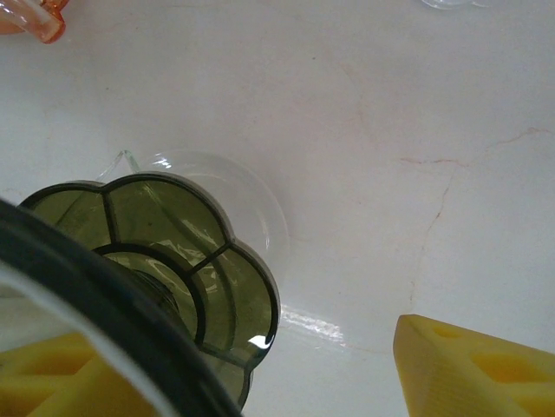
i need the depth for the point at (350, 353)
233mm

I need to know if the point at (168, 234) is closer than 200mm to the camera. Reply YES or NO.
YES

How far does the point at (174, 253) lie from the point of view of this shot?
107mm

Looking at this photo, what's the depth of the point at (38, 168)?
220mm

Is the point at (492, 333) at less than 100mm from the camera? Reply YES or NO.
NO

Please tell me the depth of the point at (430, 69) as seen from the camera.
206mm

